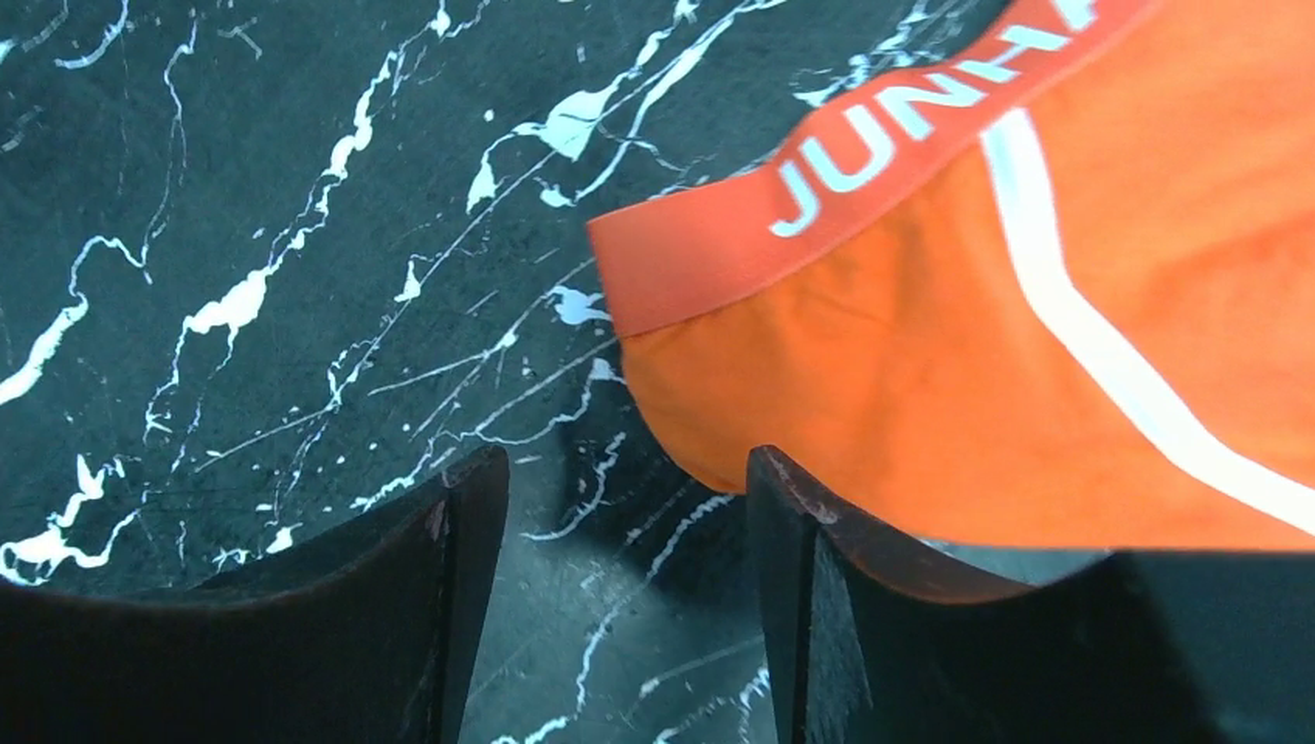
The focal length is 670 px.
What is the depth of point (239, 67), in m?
0.18
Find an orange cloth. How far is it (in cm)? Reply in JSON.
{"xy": [852, 340], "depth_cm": 15.6}
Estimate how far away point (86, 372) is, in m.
0.20
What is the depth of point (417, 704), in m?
0.09
